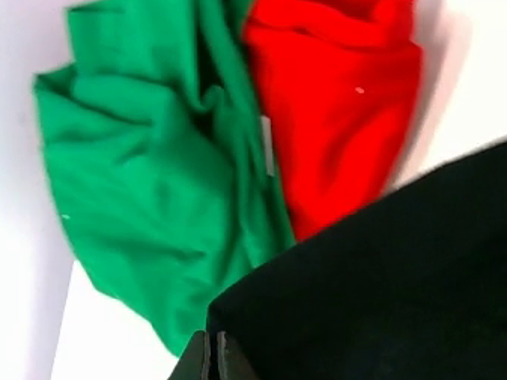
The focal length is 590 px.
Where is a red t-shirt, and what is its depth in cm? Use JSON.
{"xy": [333, 53], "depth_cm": 25.3}
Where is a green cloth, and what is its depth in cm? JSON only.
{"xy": [169, 200], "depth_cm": 29.4}
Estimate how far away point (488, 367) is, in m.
0.262
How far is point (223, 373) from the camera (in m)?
0.117
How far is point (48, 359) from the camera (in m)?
0.585
